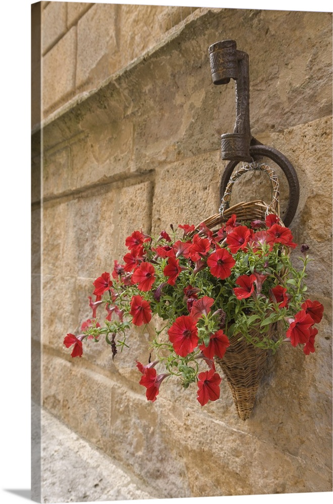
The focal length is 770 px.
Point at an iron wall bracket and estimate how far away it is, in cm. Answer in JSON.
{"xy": [241, 129], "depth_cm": 134.2}
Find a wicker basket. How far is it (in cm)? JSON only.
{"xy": [239, 350], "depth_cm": 123.6}
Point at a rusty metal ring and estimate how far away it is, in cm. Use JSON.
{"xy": [282, 166], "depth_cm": 133.3}
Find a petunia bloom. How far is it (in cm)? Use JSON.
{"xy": [183, 335], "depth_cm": 112.7}
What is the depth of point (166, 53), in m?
1.578
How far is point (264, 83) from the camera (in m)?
1.431
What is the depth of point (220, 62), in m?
1.327
